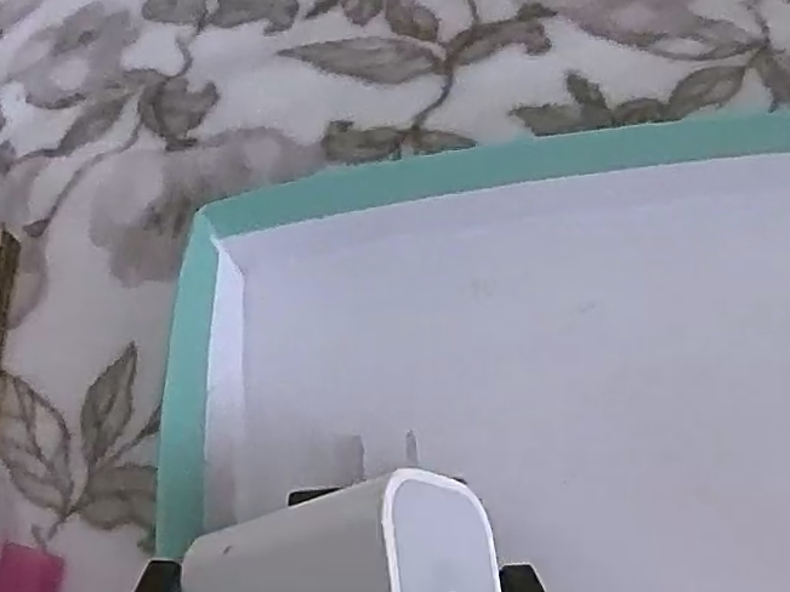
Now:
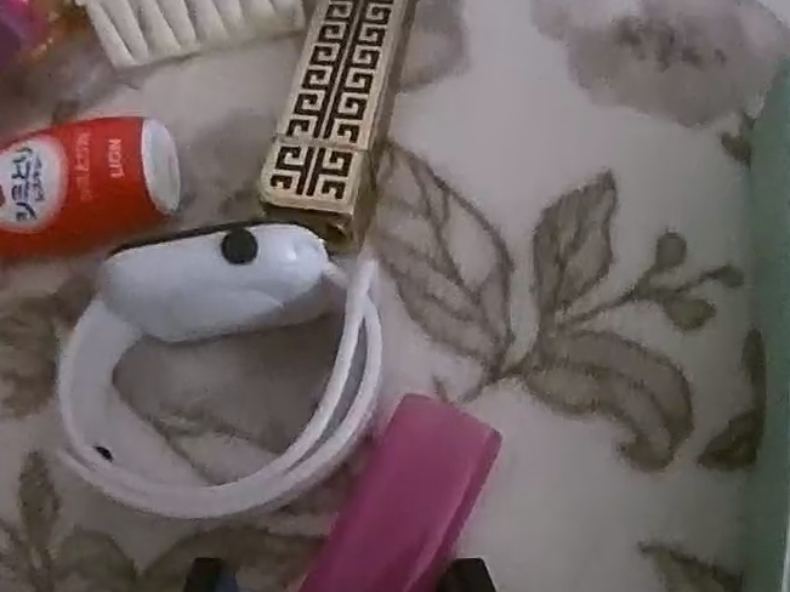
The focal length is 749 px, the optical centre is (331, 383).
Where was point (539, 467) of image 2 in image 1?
[93, 571]
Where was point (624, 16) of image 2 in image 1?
[151, 201]
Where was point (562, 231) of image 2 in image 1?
[100, 400]
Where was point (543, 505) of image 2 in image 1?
out of view
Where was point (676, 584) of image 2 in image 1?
out of view
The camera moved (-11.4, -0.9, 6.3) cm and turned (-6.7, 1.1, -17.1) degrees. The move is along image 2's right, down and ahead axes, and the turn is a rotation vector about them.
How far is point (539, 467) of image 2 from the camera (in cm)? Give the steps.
Match in image 1: (93, 571)
Lens distortion: too large to triangulate
Depth: about 13.0 cm
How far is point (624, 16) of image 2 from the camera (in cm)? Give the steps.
Match in image 1: (151, 201)
Lens distortion: too large to triangulate
Depth: about 16.4 cm
